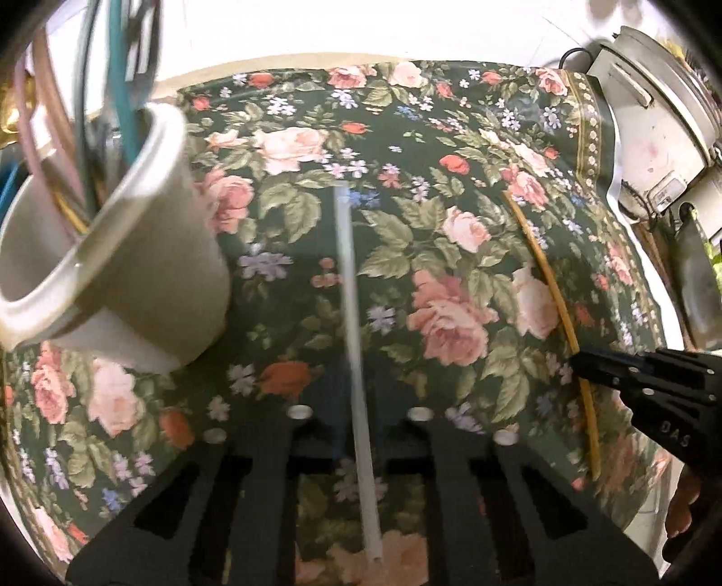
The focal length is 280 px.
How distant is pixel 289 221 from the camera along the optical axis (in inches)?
6.09

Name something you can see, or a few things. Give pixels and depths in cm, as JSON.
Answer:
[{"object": "yellow chopstick", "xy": [552, 280], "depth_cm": 16.6}, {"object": "cloth", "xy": [406, 135], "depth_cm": 21.1}, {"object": "white chopstick", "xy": [349, 288], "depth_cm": 14.5}]

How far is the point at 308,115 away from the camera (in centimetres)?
20.1

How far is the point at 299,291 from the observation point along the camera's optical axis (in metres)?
0.14

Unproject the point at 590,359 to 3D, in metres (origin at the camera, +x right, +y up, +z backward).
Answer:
(0.142, -0.043, -0.125)

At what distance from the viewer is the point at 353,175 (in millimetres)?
179

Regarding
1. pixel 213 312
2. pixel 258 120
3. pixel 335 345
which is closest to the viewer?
pixel 213 312

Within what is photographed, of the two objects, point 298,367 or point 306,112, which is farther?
point 306,112

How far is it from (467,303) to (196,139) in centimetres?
23.8

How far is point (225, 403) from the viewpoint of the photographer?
4.34 inches

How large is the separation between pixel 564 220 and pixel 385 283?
196 millimetres

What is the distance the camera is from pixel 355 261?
5.98 inches

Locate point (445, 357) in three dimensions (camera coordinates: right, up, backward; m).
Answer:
(0.044, -0.035, -0.139)

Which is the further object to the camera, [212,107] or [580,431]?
[212,107]

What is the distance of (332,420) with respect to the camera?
0.08 metres

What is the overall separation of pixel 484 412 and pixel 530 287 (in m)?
0.09

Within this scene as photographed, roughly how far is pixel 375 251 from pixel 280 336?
71mm

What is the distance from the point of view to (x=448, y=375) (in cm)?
13.5
